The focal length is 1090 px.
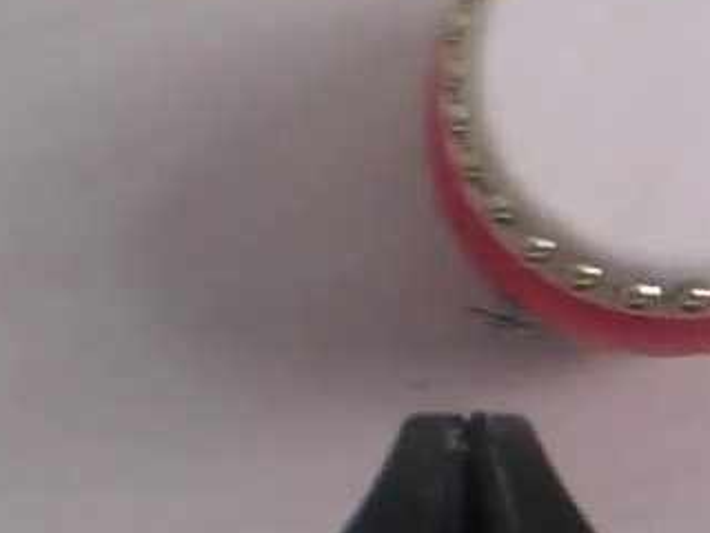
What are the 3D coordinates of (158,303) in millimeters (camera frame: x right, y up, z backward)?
(-67, -12, -387)

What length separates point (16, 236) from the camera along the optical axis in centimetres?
40.1

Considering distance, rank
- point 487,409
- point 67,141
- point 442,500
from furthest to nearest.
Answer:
point 67,141, point 487,409, point 442,500

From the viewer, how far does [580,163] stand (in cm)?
25.5

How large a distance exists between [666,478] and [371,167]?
5.61 inches

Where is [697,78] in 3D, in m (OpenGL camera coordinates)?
(0.081, 0.044, -0.251)

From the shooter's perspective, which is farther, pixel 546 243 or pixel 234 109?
pixel 234 109

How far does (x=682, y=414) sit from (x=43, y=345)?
0.715 ft

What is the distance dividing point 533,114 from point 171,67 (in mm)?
180

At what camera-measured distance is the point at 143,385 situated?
0.39 meters

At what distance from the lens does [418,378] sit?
36.6 cm

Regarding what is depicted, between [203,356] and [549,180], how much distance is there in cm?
16.6

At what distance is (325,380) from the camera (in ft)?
1.22

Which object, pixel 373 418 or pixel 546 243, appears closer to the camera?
pixel 546 243

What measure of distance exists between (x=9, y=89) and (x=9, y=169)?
30 mm

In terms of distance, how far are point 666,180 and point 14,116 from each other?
25.3 centimetres

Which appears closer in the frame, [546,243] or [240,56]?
[546,243]

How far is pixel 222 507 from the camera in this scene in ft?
1.23

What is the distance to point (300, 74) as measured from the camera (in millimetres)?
388

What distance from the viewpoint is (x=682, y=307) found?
25.0cm

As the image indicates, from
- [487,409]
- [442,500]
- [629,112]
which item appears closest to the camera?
[442,500]

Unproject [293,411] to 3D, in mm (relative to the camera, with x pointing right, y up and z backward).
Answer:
(-20, -48, -373)

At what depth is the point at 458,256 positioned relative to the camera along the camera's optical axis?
368mm
